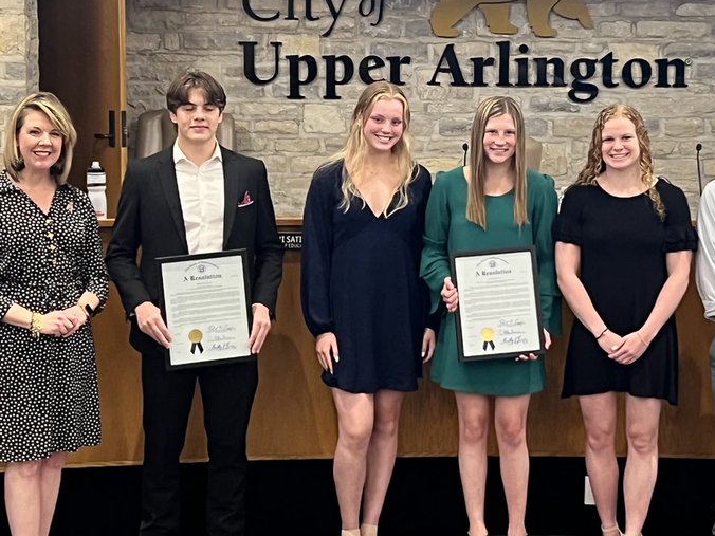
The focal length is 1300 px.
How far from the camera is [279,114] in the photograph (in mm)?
7842

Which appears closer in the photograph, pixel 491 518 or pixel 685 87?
pixel 491 518

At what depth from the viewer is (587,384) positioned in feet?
13.1

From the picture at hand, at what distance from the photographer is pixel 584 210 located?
3.94 m

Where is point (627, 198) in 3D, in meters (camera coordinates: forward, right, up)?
(3.92, 0.82, 0.21)

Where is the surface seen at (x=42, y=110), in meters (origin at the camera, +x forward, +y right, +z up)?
(3.70, -0.87, 0.44)

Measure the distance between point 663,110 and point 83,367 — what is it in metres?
4.87

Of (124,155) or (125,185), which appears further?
(124,155)

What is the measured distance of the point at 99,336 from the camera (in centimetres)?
435

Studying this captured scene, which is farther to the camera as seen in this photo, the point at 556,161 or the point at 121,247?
the point at 556,161

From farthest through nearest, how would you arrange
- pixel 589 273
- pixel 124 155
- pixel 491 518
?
pixel 124 155
pixel 491 518
pixel 589 273

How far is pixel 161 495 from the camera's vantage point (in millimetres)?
4050

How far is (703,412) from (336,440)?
1256 mm

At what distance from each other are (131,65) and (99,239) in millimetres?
4036

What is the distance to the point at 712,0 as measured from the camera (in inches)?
303

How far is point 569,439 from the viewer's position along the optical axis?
4466 millimetres

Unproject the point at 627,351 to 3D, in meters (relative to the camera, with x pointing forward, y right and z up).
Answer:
(3.90, 0.82, -0.25)

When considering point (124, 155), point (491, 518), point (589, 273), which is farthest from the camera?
point (124, 155)

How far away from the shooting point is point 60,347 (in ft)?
12.5

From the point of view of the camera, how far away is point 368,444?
4146mm

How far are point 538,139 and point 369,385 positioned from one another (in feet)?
13.3

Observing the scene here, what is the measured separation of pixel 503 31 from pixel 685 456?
3892mm

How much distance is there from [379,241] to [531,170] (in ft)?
1.71
